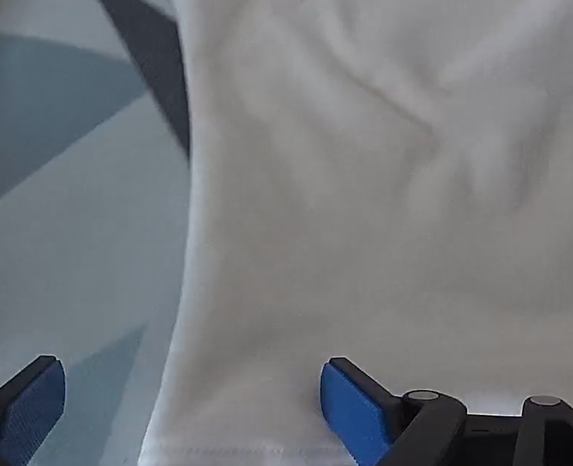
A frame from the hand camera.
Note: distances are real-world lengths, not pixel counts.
How long would a straight line from the point at (221, 77) to the point at (362, 14) be? Answer in a sentence.

Between the point at (221, 77) and the point at (362, 14), the distance is 8.4 cm.

Along the optical axis, what's the offset from the point at (268, 420) to the point at (221, 77)? Answer in a sentence.

Seen from the camera, the point at (221, 77) lies further off than the point at (268, 420) by about 5.8 cm.

Let me know the depth of the point at (264, 371). Answer in a sentence.

From the lens, the point at (264, 371) is about 16.8 cm away.

In this image, which is closer: the point at (362, 14) or the point at (118, 201)? Answer in a sentence.

In the depth comparison of the point at (362, 14) and the point at (118, 201), the closer one is the point at (118, 201).

What distance is the point at (321, 104) from the camera at? Answer in a sentence.

The range from the camera to the point at (321, 104) is 22.1 cm.

